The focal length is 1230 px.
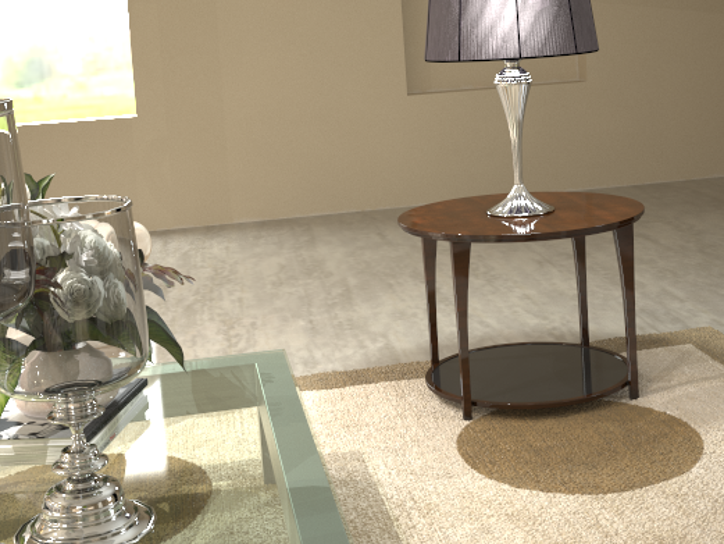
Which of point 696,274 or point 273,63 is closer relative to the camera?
point 696,274

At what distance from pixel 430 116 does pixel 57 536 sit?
4973 mm

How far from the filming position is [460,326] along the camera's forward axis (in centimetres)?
319

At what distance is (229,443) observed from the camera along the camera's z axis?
657 centimetres

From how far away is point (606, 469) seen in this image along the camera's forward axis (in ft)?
9.35

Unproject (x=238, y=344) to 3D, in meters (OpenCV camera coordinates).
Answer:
(-0.41, 0.24, 4.21)

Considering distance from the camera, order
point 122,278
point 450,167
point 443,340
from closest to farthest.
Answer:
point 122,278
point 443,340
point 450,167

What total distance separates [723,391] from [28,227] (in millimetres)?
2190

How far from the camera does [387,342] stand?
13.4 feet

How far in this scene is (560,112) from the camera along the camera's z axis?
22.3ft

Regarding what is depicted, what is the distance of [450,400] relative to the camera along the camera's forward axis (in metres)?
3.30

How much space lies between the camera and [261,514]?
6.40 metres

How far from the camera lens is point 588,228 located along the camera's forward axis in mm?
3071

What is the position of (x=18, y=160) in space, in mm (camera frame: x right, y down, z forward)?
(-454, -148, 1648)

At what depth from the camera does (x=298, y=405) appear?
6.20m

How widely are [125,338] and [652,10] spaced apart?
5499mm

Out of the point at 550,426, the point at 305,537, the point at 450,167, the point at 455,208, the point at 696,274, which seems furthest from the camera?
the point at 450,167

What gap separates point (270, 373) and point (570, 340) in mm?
2675

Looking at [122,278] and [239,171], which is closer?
[122,278]

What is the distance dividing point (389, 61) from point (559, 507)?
4238mm

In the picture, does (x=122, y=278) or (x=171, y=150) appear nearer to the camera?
(x=122, y=278)

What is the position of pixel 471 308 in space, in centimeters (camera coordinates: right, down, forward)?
(39, 13, 445)

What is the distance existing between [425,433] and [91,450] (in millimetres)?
1358
